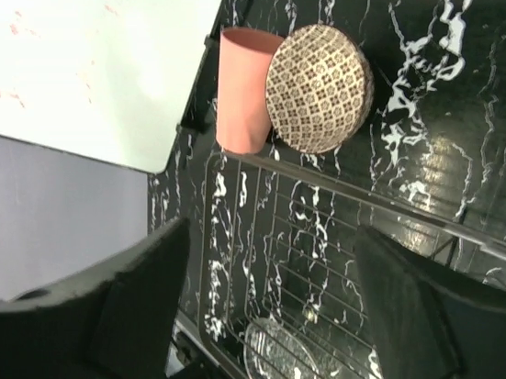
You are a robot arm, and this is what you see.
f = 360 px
* **the dish rack @ (284, 321) offset left or right of the fingertips (centimetres):** 1.8 right
* **the beige patterned bowl @ (319, 87) horizontal offset from tool tip (centimetres):** 4.1 right
* **required lateral move for the white board @ (90, 39):** left
* **end effector approach distance the white board @ (90, 39) (centimetres):** 36.0
